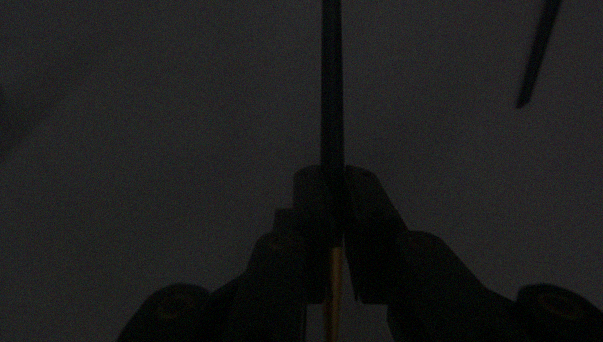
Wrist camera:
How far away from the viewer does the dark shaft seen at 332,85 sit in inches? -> 3.4 inches
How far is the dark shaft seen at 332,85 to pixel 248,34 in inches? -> 3.1 inches
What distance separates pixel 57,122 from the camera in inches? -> 5.1 inches
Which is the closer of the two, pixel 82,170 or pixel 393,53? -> pixel 82,170
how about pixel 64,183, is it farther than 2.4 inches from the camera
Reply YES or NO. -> YES
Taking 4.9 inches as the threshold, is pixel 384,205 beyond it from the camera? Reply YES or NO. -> NO
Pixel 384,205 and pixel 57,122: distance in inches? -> 5.3 inches
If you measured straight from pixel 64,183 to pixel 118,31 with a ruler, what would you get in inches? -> 2.7 inches
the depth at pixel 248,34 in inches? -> 5.8 inches
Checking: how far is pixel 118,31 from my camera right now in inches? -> 5.3 inches
